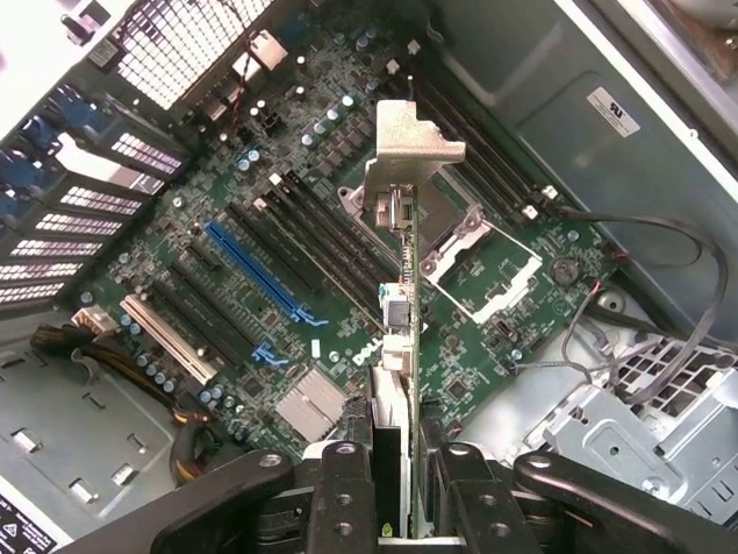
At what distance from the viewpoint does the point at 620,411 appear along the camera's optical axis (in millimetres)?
277

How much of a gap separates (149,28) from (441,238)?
0.223 meters

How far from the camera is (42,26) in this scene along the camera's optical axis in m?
0.347

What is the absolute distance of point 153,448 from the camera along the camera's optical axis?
298 mm

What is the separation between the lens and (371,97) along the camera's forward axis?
34.1 cm

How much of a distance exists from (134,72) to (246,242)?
5.23 inches

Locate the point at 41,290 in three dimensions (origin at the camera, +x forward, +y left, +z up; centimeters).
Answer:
(30.7, 22.3, -0.9)

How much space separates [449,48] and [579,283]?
0.658 ft

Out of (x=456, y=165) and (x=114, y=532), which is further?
(x=456, y=165)

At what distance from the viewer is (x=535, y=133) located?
0.320m

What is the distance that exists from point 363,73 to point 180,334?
0.238m

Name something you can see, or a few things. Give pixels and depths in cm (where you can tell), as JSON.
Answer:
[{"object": "gpu", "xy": [398, 311]}, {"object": "motherboard", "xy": [474, 347], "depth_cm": 35.4}]

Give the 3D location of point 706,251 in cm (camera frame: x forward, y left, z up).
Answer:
(26.3, -19.5, 1.4)

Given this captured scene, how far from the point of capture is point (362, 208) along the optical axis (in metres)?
0.344

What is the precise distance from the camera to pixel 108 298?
13.49 inches

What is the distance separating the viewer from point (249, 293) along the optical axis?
345mm

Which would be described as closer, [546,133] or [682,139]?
[682,139]

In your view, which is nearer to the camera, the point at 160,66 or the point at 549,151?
the point at 160,66
